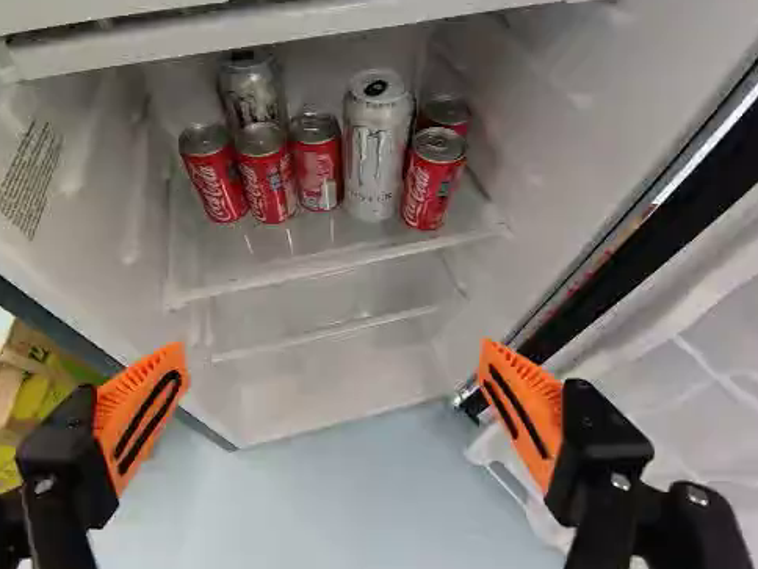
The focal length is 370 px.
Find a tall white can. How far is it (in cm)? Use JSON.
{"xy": [375, 148], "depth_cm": 35.8}
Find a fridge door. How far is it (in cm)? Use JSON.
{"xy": [739, 395], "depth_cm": 22.6}
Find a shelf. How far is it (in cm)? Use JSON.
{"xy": [340, 259], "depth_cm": 41.4}
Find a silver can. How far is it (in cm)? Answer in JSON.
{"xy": [252, 90], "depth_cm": 37.5}
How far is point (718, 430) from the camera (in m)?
0.248
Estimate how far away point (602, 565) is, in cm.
8.4
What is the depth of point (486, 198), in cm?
46.2
